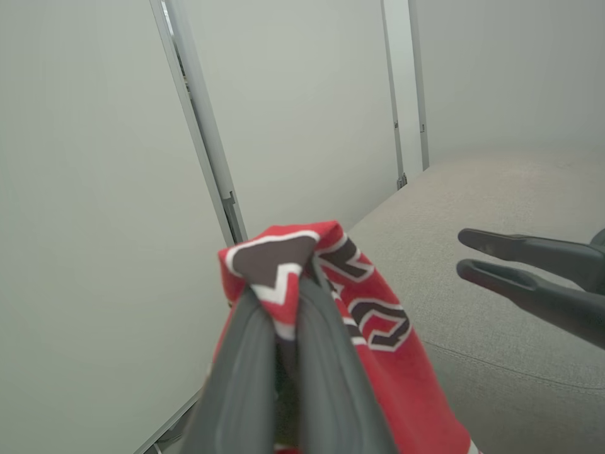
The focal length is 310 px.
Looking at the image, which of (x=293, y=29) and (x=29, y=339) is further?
(x=293, y=29)

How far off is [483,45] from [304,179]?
2.669 ft

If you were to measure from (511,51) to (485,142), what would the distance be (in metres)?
0.33

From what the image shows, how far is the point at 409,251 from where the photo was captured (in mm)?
596

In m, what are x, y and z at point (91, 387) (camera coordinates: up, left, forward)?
(-0.310, 0.407, 0.578)

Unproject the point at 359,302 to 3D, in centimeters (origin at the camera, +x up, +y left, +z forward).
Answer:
(-3.0, -2.3, 12.4)

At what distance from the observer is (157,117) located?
634mm

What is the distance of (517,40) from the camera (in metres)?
1.02

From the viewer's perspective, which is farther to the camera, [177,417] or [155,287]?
[177,417]

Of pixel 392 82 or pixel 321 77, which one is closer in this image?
pixel 321 77

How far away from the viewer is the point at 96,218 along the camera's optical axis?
56.2cm

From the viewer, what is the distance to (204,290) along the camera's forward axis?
0.77 meters

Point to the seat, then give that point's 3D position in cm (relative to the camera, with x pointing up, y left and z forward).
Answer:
(508, 201), at (6.0, -47.9, 72.1)

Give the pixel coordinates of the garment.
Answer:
(375, 321)

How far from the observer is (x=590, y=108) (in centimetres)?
98.6

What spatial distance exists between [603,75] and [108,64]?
4.509ft

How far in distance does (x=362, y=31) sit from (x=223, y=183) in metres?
0.93

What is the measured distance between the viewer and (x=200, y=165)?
0.73m

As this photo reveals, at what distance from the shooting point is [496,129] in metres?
1.19
